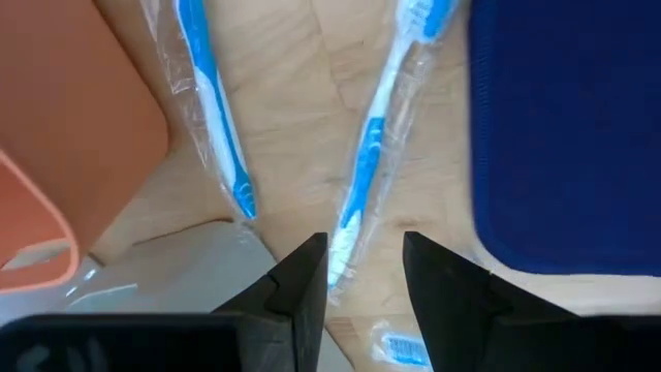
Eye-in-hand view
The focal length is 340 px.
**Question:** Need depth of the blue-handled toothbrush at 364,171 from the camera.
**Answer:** 16.3 cm

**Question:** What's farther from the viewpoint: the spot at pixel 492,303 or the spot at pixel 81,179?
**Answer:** The spot at pixel 81,179

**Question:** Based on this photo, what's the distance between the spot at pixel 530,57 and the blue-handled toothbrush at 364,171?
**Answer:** 8.0 cm

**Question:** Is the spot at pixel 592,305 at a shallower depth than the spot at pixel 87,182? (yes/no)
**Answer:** No

